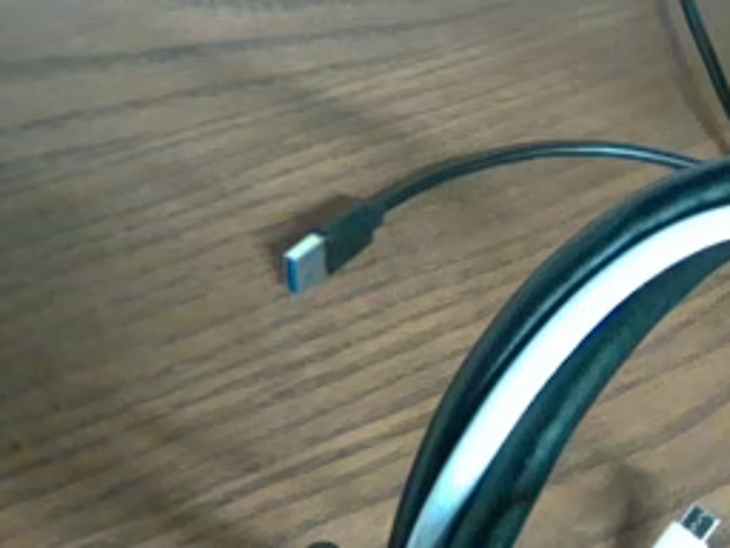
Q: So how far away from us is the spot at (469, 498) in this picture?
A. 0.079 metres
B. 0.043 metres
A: A
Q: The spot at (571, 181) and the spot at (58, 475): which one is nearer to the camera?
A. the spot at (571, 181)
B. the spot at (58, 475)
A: B
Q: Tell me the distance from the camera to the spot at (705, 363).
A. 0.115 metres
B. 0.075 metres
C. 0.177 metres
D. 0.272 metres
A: D
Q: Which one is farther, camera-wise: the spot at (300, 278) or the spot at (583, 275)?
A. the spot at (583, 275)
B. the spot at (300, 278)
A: B
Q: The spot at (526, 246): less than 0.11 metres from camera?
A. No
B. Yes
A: A
